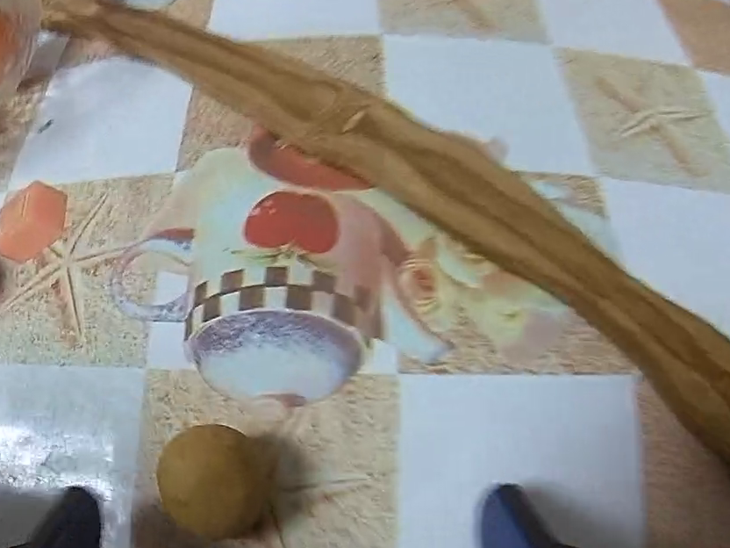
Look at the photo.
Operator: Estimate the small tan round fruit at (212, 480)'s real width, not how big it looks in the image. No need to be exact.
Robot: 24 millimeters
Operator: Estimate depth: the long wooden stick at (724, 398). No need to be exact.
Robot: 108 millimeters
